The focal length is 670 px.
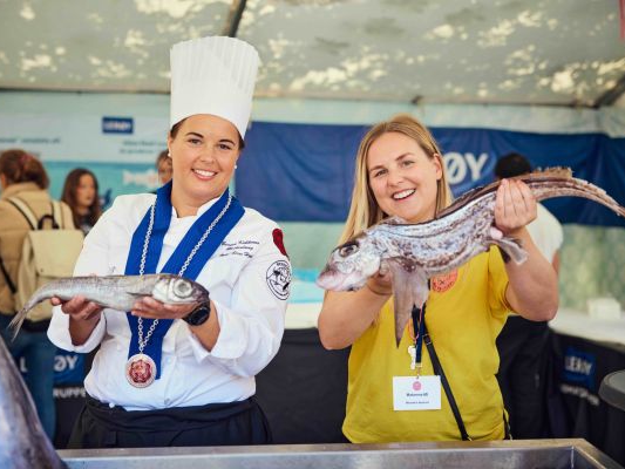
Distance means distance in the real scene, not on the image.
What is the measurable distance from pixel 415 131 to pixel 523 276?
509mm

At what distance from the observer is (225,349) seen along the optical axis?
1717 millimetres

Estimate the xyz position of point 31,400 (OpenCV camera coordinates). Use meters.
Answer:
(-0.53, 0.31, 1.25)

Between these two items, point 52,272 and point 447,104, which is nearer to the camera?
point 52,272

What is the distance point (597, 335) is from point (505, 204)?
2992 millimetres

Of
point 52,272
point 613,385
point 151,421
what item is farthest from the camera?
point 52,272

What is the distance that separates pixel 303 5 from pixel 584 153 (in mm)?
3362

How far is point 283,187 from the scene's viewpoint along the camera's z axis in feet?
20.6

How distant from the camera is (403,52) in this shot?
219 inches

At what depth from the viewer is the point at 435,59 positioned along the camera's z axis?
567 cm

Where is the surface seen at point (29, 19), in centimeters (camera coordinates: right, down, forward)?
(-207, -158, 490)

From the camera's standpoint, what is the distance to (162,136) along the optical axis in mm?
6085

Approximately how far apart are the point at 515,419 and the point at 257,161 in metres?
3.22

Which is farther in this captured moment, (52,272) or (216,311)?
(52,272)

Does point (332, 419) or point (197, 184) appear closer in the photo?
point (197, 184)

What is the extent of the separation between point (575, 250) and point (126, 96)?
4.55 meters

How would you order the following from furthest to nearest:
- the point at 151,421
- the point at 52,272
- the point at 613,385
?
the point at 52,272, the point at 151,421, the point at 613,385

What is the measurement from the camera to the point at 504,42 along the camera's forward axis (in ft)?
18.0

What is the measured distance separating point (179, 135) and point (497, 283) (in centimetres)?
102

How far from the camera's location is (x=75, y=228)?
466 centimetres

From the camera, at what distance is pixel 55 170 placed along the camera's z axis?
5.92 metres

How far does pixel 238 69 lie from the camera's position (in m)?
2.14

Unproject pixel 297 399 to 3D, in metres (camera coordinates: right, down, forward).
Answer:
(-0.09, 1.00, 4.08)
